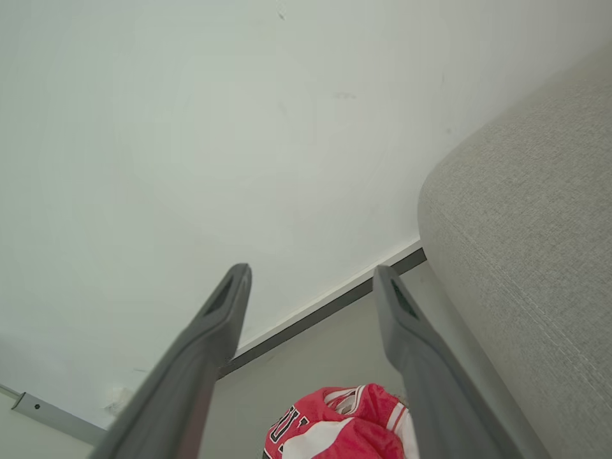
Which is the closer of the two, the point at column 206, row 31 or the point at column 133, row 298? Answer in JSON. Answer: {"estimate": "point at column 206, row 31"}
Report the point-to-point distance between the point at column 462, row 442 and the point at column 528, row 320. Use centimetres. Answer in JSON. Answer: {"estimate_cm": 21.4}
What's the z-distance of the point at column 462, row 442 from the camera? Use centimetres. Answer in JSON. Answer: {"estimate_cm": 5.1}
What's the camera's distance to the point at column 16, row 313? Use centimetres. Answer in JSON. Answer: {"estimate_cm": 78.8}
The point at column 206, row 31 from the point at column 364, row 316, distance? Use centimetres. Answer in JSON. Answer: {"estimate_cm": 66.9}
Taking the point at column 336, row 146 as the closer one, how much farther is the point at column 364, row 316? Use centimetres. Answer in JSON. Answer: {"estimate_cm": 13.8}
